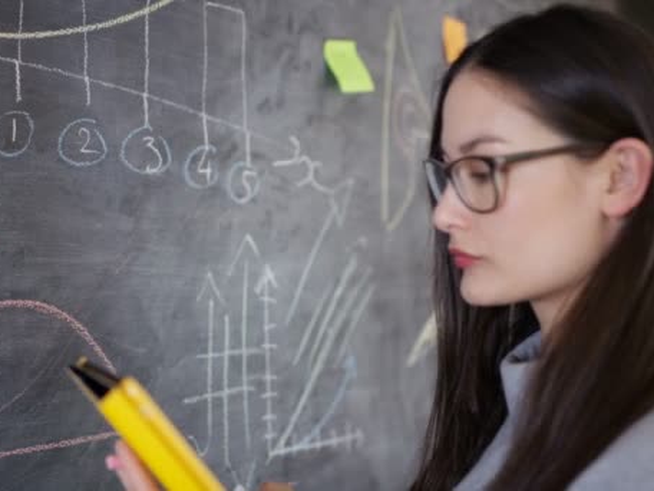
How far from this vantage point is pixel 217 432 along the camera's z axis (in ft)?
3.75

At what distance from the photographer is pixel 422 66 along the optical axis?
1494 mm

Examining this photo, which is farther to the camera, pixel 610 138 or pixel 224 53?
pixel 224 53

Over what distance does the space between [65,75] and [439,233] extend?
1.57 feet

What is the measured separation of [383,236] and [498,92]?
0.67 metres

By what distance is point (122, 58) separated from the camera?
3.31ft

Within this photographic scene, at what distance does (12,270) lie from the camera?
910 mm

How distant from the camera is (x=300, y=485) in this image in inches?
50.0

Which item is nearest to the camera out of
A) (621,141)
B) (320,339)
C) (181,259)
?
(621,141)

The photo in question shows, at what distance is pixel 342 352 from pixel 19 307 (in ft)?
1.90

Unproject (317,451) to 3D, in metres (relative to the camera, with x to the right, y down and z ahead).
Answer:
(-0.01, 0.32, 1.30)

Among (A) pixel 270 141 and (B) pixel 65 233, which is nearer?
(B) pixel 65 233

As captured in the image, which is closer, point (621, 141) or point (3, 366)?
point (621, 141)

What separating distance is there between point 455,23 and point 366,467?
2.73 ft

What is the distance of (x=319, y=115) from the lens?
1.30m

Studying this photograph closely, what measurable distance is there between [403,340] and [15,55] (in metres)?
0.84

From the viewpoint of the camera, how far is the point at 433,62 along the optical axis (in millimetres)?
1519

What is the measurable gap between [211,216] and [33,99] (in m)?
0.29

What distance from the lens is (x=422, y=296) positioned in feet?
5.00

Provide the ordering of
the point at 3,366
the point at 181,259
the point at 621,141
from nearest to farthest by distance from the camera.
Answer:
the point at 621,141 < the point at 3,366 < the point at 181,259

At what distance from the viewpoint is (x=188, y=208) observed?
43.0 inches

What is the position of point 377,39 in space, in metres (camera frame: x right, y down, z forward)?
(0.09, -0.35, 1.40)

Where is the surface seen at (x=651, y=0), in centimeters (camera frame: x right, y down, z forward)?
(87, -65, 222)
